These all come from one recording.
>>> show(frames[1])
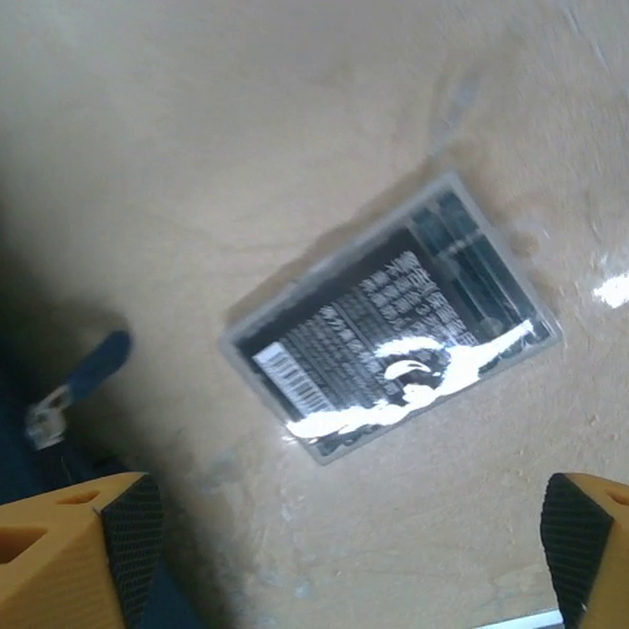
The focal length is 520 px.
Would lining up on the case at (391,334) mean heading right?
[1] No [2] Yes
2
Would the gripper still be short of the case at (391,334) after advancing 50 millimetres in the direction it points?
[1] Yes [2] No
1
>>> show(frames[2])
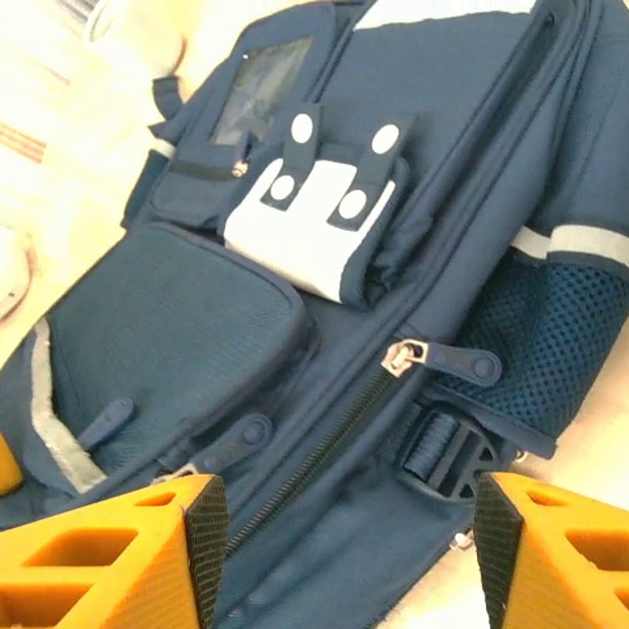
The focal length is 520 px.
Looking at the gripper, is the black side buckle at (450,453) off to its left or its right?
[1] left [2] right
2
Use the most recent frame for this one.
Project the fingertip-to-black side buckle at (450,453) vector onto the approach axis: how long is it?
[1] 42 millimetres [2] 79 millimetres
2
